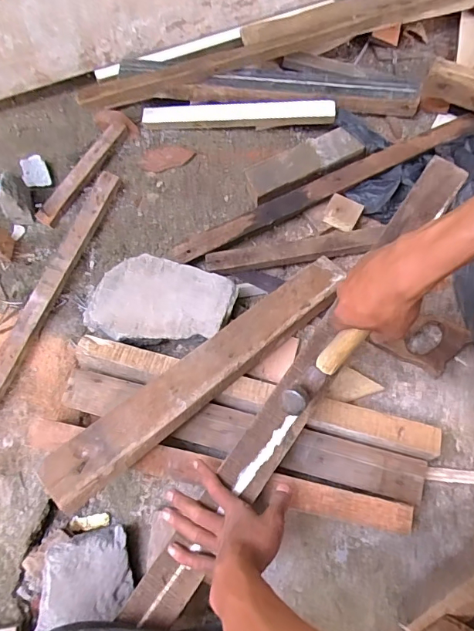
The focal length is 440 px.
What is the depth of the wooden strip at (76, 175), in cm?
78.6
